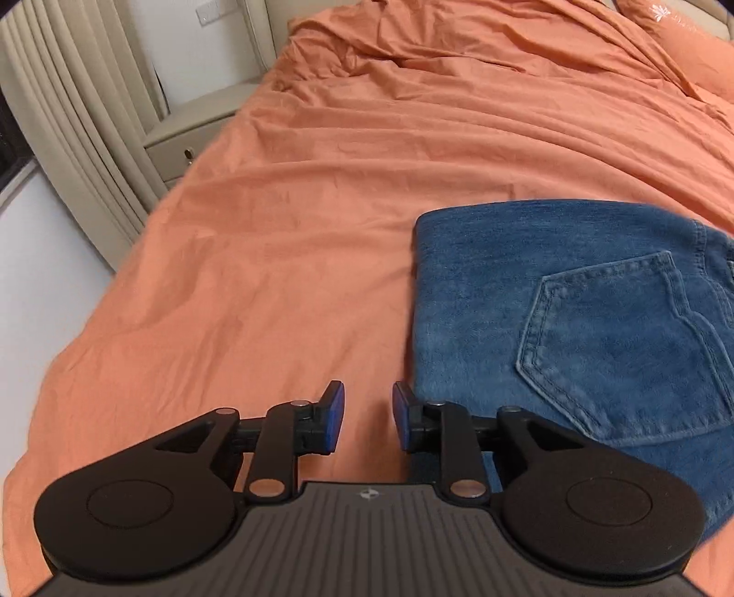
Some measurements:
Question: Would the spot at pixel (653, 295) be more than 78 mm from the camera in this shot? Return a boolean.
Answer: True

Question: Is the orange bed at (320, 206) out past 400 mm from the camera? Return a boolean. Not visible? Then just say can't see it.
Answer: False

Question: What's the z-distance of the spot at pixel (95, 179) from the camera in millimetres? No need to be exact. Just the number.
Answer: 681

